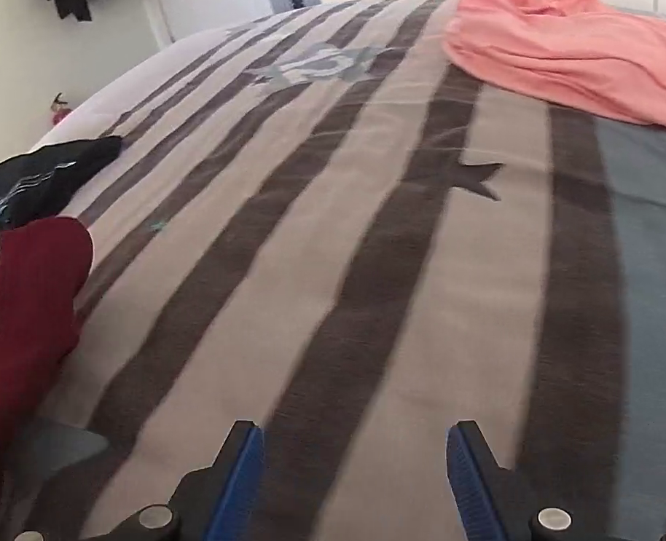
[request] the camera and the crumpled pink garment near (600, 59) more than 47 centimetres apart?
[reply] no
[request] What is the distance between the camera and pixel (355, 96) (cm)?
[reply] It's roughly 43.3 centimetres from the lens.
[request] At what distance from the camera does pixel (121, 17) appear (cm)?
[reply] The camera is 208.2 centimetres from pixel (121, 17).
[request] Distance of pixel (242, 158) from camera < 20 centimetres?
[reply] no
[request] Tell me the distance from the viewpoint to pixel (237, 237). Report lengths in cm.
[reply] Estimated at 29.2 centimetres.
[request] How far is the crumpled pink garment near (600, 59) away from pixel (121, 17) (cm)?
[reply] About 260.3 centimetres apart.
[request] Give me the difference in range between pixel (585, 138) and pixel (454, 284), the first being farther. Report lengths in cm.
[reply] Something like 8.3 centimetres.
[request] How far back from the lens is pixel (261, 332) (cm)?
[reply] 22.5 centimetres.
